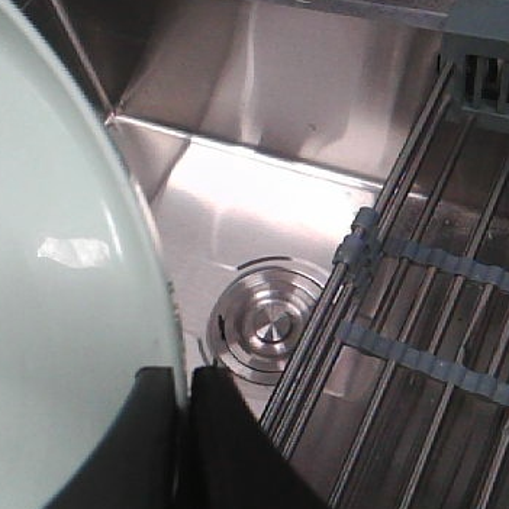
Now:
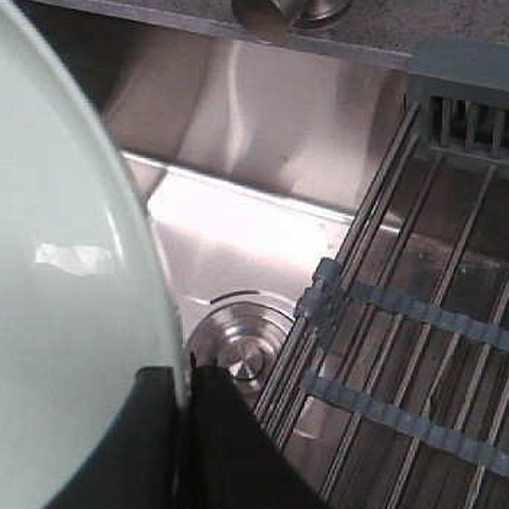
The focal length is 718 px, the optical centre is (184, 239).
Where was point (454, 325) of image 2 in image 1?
[487, 276]
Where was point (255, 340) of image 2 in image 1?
[283, 304]
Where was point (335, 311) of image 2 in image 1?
[371, 262]
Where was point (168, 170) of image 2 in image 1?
[192, 140]
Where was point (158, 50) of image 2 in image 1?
[191, 17]
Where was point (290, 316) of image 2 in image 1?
[319, 278]
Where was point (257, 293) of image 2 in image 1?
[284, 259]
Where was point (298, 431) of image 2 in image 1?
[327, 390]
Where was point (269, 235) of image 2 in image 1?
[295, 204]
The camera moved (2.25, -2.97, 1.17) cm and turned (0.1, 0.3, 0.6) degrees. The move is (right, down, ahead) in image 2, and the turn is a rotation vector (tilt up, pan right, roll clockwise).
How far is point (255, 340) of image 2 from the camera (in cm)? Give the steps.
Same point in image 1: (283, 304)
Lens distortion: small
Without the rotation = (283, 304) rotated by (-0.1, -0.3, -0.6) degrees = (280, 304)
Parallax in y = 304 - 340 = -36 px
Pixels from centre = 304 - 239 = 65 px
Depth = (focal length * move down - pixels from centre * move ahead) / parallax = (718 * (-2.97) - 65 * 1.17) / (-36) = (-2132.46 - 76.05) / (-36) = -2208.51 / (-36) = 61.3 cm
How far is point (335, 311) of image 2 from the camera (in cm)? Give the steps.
Same point in image 1: (371, 262)
Lens distortion: small
Without the rotation = (371, 262) rotated by (-0.1, -0.3, -0.6) degrees = (367, 261)
Parallax in y = 261 - 311 = -50 px
Pixels from centre = 261 - 239 = 22 px
Depth = (focal length * move down - pixels from centre * move ahead) / parallax = (718 * (-2.97) - 22 * 1.17) / (-50) = (-2132.46 - 25.74) / (-50) = -2158.2 / (-50) = 43.2 cm
